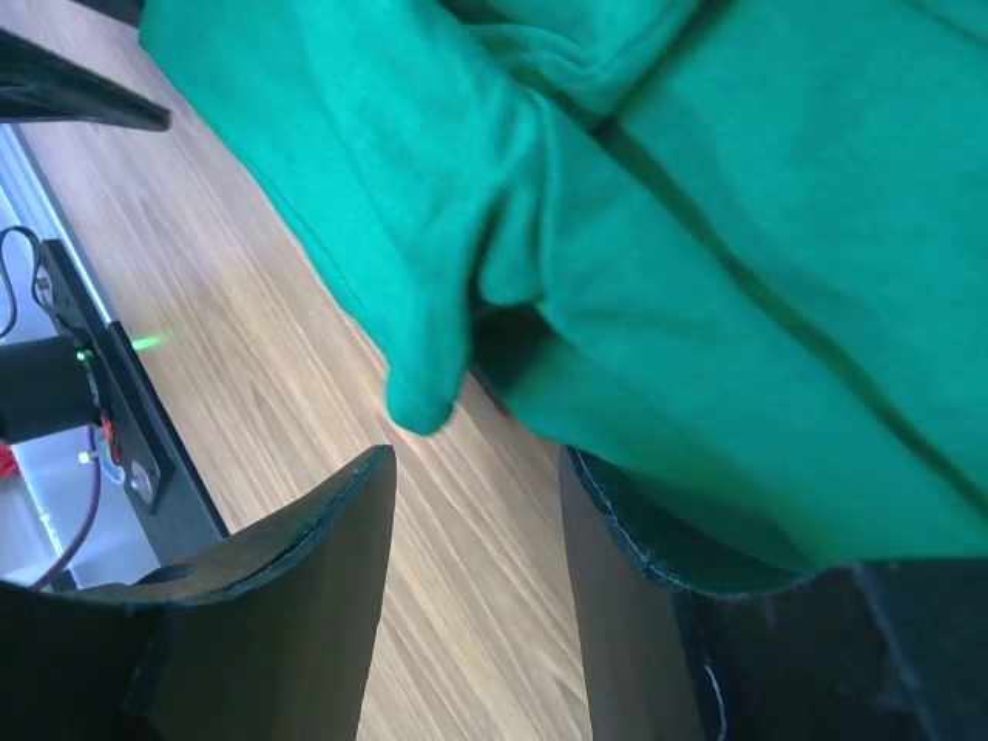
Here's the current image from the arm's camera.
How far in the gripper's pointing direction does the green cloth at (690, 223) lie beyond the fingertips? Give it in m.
approx. 0.012 m
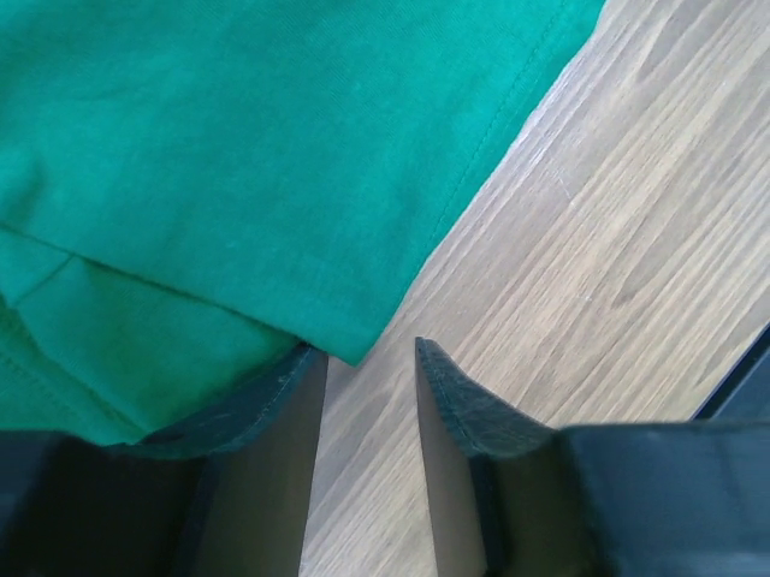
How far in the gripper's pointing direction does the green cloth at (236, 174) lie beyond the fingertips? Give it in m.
approx. 0.011 m
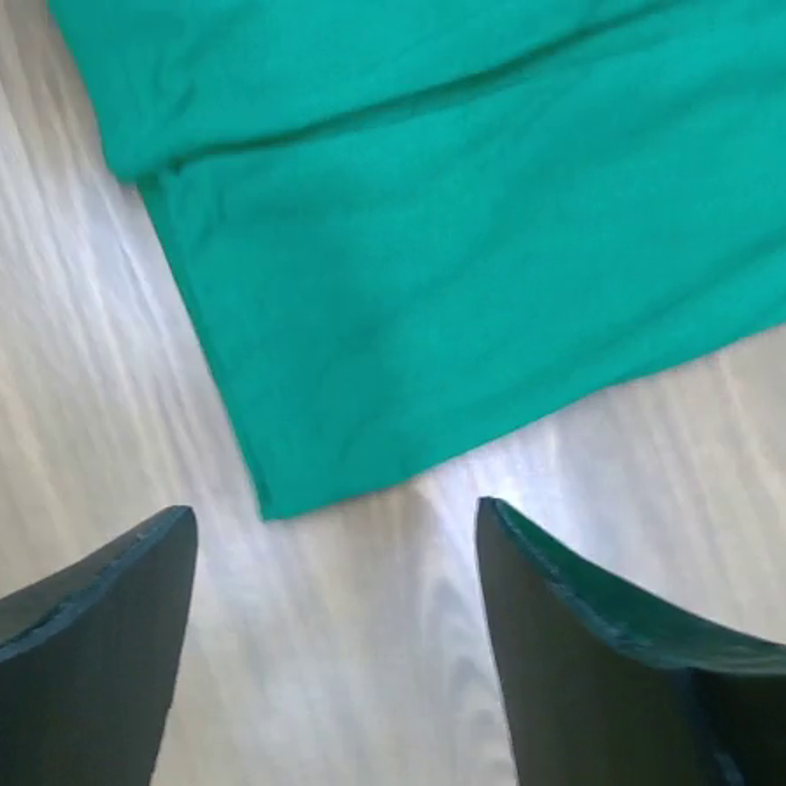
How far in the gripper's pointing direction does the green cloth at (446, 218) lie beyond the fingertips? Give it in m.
approx. 0.123 m
